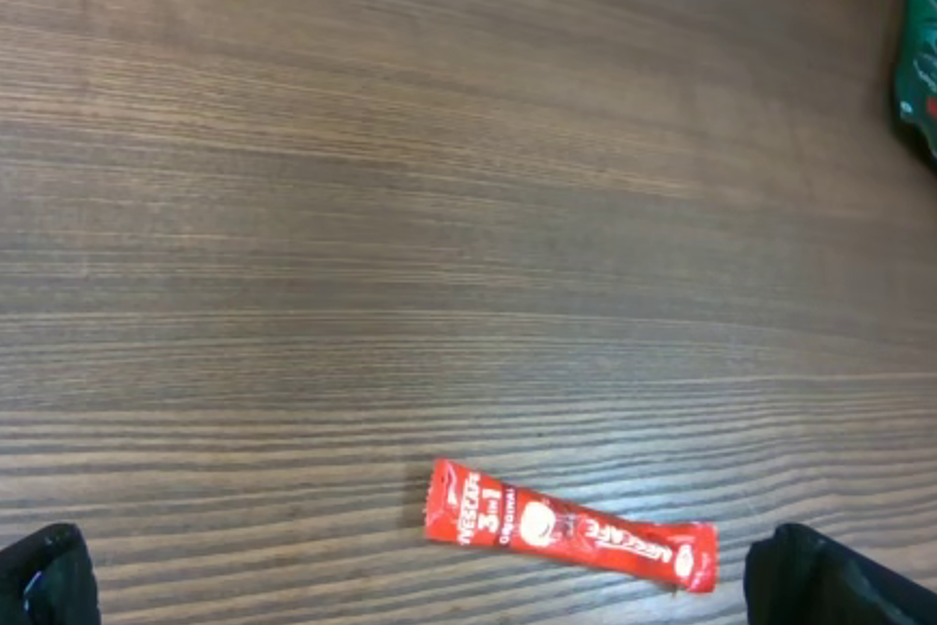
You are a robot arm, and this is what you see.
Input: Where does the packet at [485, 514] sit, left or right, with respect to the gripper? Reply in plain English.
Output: It's right for the packet at [485, 514].
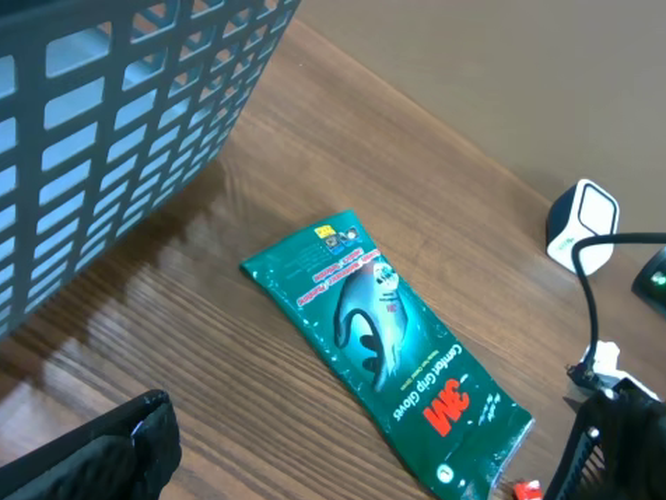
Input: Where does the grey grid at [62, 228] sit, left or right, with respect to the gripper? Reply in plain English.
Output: It's left for the grey grid at [62, 228].
